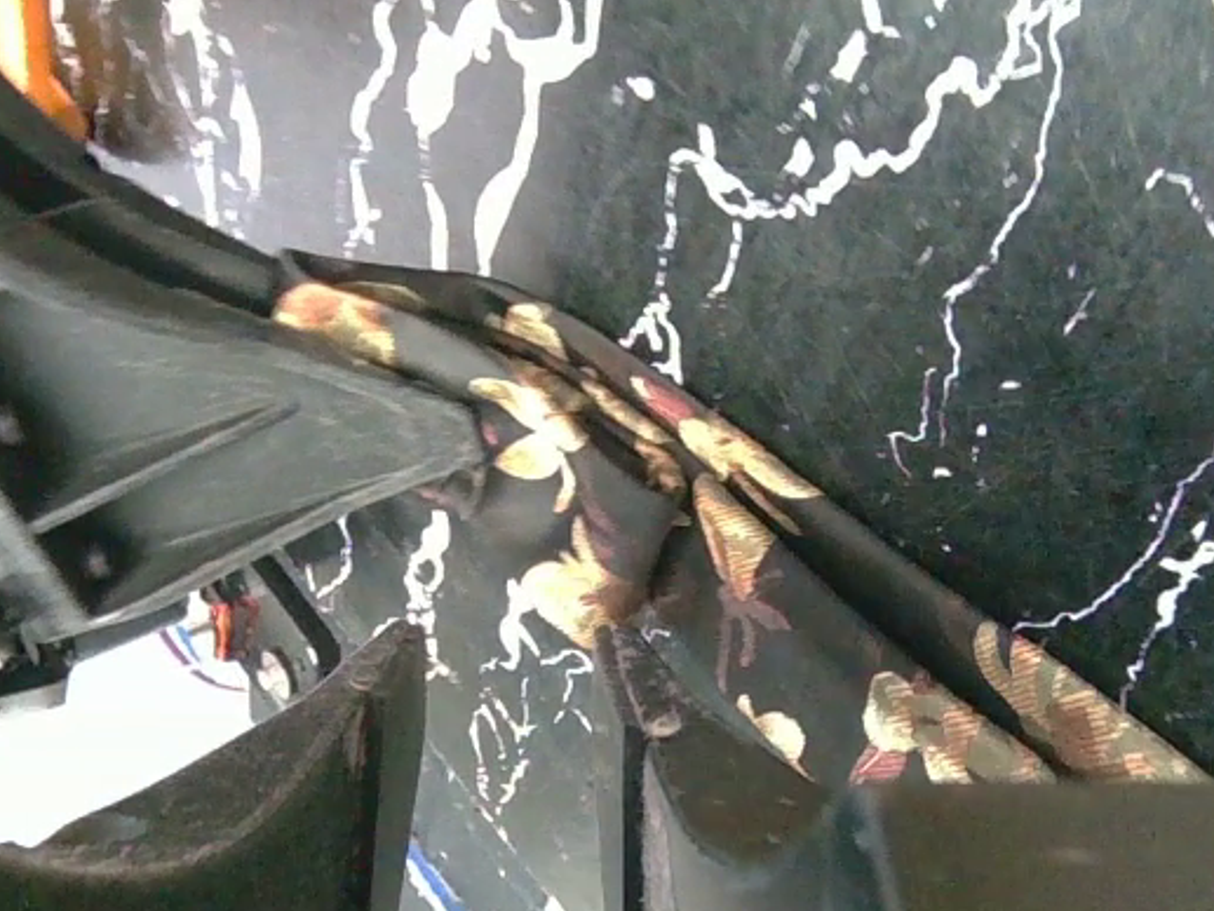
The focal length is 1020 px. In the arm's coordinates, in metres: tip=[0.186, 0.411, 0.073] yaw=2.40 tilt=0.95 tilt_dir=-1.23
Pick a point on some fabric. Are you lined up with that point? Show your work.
Fabric: pixel (646, 522)
Spot straight below the gripper: (694, 555)
Error right in the picture ≈ -0.007 m
Error up in the picture ≈ 0.005 m
Picture right, in the arm's axes = (cos(yaw), sin(yaw)) = (cos(2.40), sin(2.40)) = (-0.737, 0.675)
Picture up, in the arm's axes = (-sin(yaw), cos(yaw)) = (-0.675, -0.737)
Move = error right × picture right + error up × picture up = -0.007 × (-0.737, 0.675) + 0.005 × (-0.675, -0.737) = (0.002, -0.008) m
New position = tip + move = (0.186, 0.411) + (0.002, -0.008) = (0.188, 0.403) m
Distance to move = √(0.002² + (-0.008)²) = 0.008 m
Lined up (within 0.02 m)? 0.008 < 0.02, so yes
